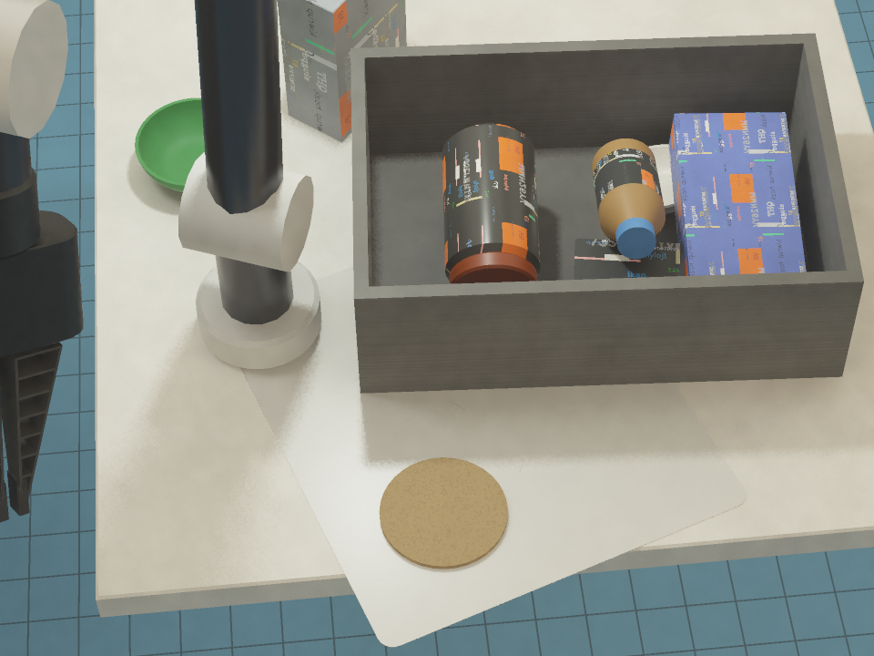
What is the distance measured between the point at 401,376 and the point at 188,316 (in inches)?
7.52

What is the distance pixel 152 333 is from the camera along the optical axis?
1.75 meters

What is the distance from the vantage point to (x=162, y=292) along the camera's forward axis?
1775mm

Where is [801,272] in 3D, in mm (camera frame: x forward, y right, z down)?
(1625, 272, -41)

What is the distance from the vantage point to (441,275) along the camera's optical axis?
69.98 inches

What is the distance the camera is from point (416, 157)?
1857 millimetres

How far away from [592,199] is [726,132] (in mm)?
137

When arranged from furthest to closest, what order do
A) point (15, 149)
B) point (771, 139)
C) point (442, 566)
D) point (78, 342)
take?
point (78, 342), point (771, 139), point (442, 566), point (15, 149)

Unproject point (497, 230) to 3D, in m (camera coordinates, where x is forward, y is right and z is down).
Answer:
(1.684, 0.047, -0.075)

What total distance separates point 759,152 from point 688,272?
0.418 feet

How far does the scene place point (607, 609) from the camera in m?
2.34

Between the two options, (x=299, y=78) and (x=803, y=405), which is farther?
(x=299, y=78)

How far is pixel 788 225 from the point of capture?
67.12 inches

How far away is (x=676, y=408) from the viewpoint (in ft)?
5.57

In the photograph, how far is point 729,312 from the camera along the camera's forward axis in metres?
1.64

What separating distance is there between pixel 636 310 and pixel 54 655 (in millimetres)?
946

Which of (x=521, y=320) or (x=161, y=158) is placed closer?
(x=521, y=320)
